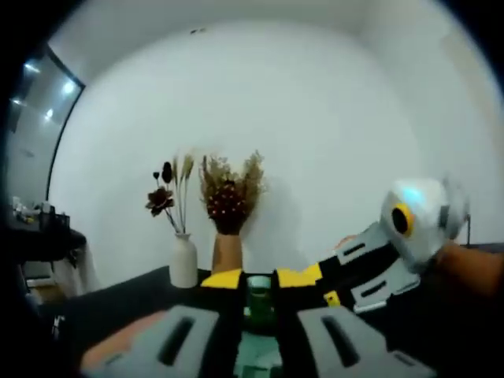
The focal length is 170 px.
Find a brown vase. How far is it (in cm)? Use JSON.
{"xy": [227, 253], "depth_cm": 36.2}
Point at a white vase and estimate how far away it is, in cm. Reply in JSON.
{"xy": [184, 261], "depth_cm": 33.6}
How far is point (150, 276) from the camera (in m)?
0.336
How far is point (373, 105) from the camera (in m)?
0.589
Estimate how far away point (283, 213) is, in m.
0.521
